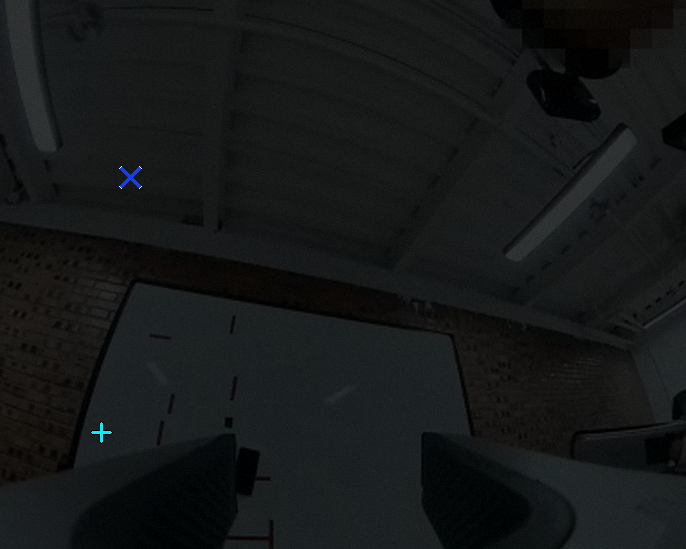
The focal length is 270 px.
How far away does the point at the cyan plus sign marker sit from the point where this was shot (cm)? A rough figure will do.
46
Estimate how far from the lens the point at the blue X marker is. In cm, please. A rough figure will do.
169
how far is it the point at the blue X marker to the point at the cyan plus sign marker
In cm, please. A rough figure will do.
195
